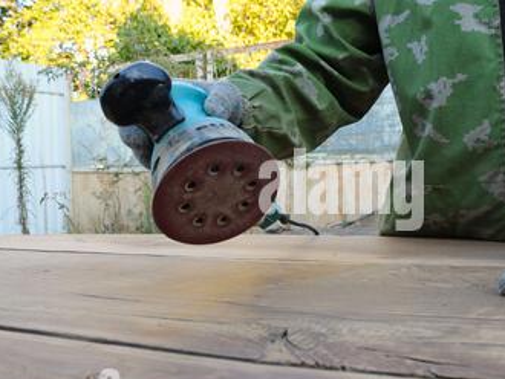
Tell me if the orbital sander located at x=193, y=158 would slide into a 5.6 cm opening without touching the sides. Return a boolean. False
I'd like the distance from the camera to the orbital sander located at x=193, y=158. [centimeters] 106.8
Would you mind estimating how wide the sander handle is (centimeters)? 6.5
Before the grasp: does the sanding disc fit within a 7.3 cm grip aperture? Return a boolean. False
Could you estimate how far the sanding disc is from the camera (centimeters)? 111.4
